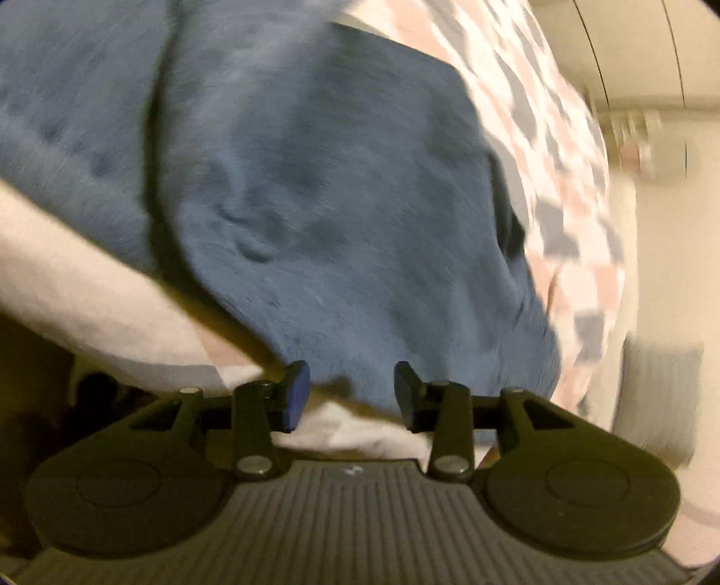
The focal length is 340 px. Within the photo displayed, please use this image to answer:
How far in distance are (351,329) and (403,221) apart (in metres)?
0.084

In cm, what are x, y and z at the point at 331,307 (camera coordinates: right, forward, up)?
(-1.6, 18.4, -1.0)

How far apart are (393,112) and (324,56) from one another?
0.202 feet

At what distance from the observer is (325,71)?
165 millimetres

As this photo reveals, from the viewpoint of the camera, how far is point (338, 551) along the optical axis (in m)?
0.040

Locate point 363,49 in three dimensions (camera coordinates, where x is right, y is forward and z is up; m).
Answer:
(0.002, 0.183, 0.161)

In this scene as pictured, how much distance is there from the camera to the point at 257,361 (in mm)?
157

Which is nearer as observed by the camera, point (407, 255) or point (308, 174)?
point (308, 174)

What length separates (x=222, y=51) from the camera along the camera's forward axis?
0.120 meters

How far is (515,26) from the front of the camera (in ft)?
1.748

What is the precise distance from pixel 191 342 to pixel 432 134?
0.207 m

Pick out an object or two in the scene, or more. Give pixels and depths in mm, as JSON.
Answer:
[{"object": "blurred blue denim jeans", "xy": [342, 203], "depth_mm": 188}]

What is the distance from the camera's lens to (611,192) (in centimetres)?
121.3

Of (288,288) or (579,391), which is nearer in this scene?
(288,288)

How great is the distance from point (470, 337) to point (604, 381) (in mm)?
955

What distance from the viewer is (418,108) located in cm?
20.7

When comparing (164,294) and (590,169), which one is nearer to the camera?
(164,294)

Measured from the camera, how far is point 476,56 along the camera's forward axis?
14.28 inches
